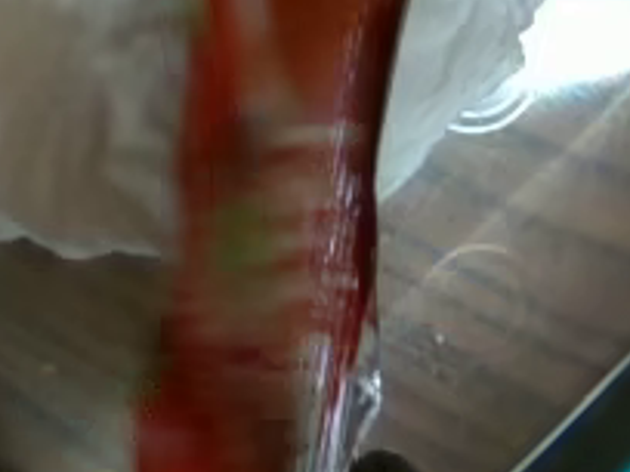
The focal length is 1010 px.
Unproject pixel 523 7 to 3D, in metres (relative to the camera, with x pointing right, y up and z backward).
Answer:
(0.032, 0.035, -0.158)

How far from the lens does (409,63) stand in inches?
5.80

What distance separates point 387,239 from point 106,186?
0.06m

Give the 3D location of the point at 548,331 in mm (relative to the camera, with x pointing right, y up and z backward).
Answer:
(37, -15, -174)

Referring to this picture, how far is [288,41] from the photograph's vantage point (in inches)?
4.05

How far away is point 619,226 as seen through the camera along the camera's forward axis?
171 mm

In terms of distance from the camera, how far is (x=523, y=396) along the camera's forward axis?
177 millimetres

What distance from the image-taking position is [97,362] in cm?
16.6

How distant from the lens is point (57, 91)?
0.353ft

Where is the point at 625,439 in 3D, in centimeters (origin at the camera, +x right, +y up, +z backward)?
(4.8, -3.2, -17.2)

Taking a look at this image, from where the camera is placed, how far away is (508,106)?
16.3 centimetres

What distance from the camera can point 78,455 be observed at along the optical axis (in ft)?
0.56

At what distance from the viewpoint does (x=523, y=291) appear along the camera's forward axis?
0.564 ft
